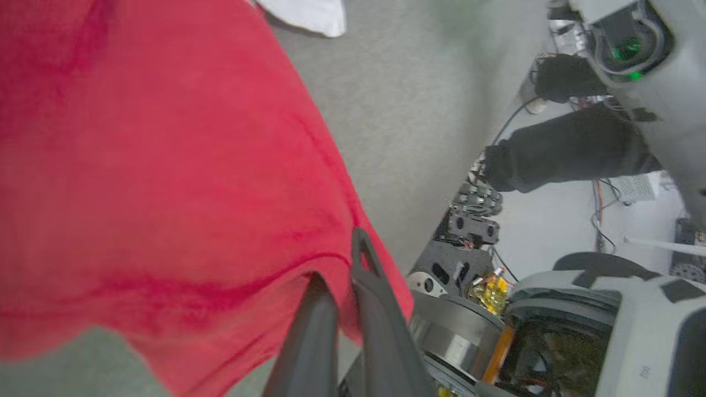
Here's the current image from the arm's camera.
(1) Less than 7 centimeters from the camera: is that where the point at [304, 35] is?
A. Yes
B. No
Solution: B. No
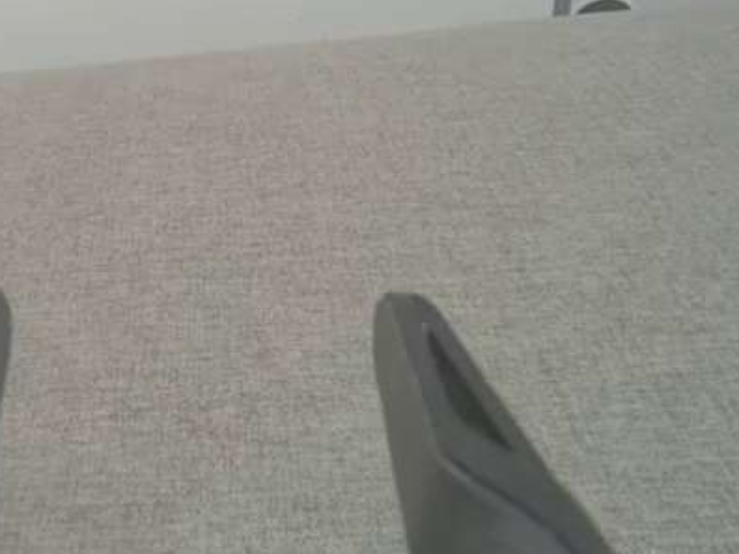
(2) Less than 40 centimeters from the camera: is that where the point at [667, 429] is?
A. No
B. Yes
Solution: B. Yes
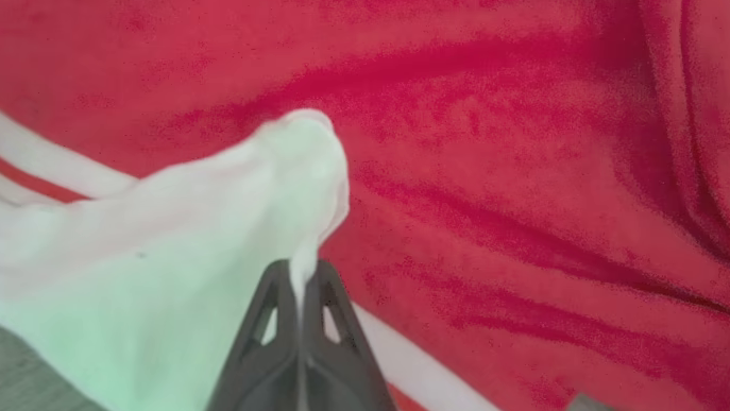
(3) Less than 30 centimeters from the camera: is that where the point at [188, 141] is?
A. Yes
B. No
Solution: A. Yes
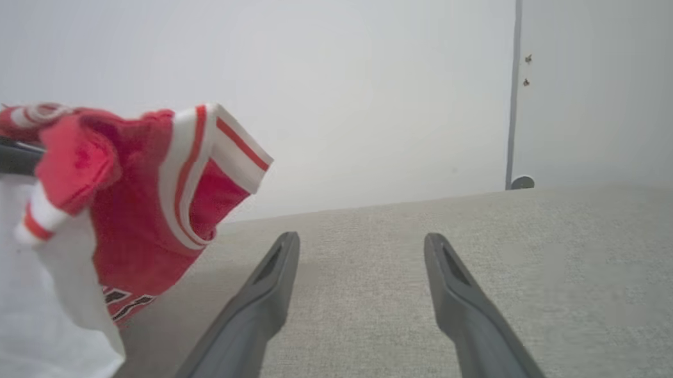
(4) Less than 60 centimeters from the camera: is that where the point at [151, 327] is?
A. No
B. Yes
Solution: B. Yes
